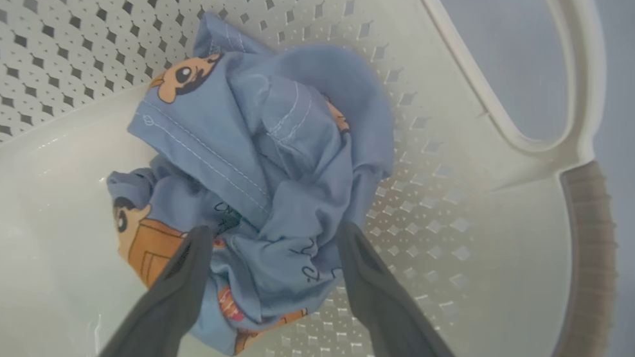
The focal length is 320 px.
- sensor-to-surface at (288, 8) distance: 14.9 centimeters
- Euclidean distance the surface at (137, 42) to the surface at (288, 8): 7.7 centimeters
- spatial distance the surface at (261, 112) to the surface at (453, 77): 8.3 centimeters
- the surface at (164, 65) ↔ the surface at (362, 135) distance: 11.8 centimeters
